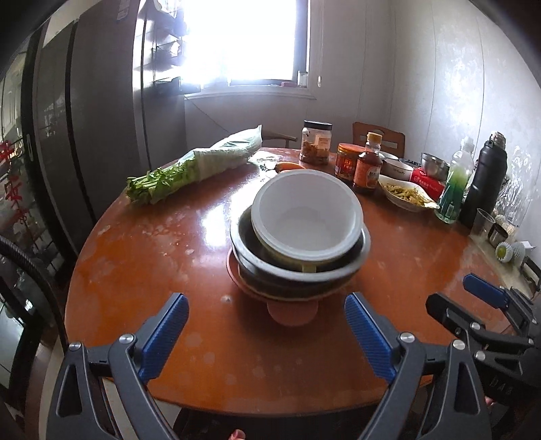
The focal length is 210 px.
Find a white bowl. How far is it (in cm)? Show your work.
Location: (307, 216)
Edge pixels: (252, 204), (361, 227)
Size in the image = √((361 - 252)² + (227 - 204)²) = 111 px
Real size ≈ 10.8 cm
Depth = focal length · real size / size in the image = 210 · 10.8 / 111 = 20.4 cm
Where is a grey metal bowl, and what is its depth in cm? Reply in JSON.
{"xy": [436, 168], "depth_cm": 42.6}
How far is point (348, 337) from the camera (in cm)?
18.3
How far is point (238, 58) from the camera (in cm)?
107.5
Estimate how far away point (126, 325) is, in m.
0.173
